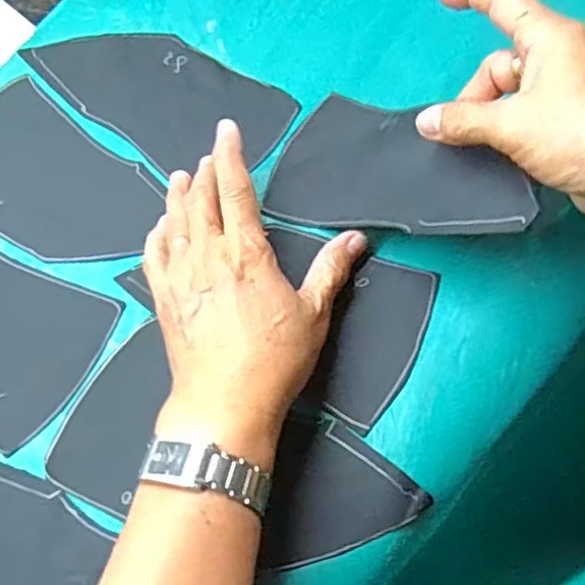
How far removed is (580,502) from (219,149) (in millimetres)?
339

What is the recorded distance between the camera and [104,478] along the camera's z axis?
34.3 cm

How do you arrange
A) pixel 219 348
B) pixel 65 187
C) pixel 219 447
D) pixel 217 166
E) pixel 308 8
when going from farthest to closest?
pixel 308 8, pixel 65 187, pixel 217 166, pixel 219 348, pixel 219 447

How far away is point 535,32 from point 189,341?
216mm

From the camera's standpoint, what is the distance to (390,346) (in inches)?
14.14

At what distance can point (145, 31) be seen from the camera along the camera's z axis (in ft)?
1.474

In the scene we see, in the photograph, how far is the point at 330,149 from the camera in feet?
1.332

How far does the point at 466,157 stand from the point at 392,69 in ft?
0.373

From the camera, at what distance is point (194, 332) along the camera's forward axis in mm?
324

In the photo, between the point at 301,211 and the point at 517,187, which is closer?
the point at 517,187

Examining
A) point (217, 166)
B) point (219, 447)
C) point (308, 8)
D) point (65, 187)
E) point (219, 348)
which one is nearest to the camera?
point (219, 447)

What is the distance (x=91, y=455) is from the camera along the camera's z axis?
34.5 cm

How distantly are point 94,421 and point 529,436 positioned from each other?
29.0cm

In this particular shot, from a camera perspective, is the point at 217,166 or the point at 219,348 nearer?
the point at 219,348

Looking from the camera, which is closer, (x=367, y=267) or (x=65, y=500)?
(x=65, y=500)

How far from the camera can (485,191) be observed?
33.7 cm

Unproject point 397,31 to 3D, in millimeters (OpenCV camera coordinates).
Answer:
(69, -173, 446)

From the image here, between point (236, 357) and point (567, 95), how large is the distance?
0.185 m

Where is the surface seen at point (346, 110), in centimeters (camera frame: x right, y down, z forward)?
(3.4, -11.4, 41.8)

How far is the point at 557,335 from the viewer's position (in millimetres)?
365

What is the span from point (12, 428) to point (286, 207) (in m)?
0.192

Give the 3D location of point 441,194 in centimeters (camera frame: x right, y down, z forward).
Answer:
(7.8, -5.1, 35.3)

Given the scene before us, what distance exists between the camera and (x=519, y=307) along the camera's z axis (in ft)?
1.181
